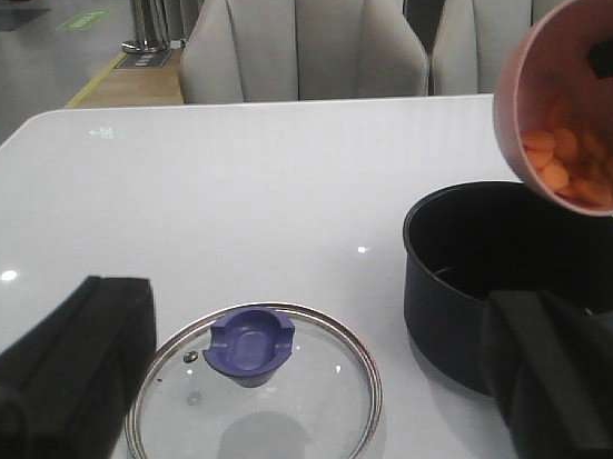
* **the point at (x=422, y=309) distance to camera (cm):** 38.8
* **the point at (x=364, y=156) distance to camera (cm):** 71.5
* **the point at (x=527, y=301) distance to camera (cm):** 9.6
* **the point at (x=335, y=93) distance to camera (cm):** 115.3
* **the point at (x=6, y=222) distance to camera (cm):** 60.1
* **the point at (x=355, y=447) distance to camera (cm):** 36.0
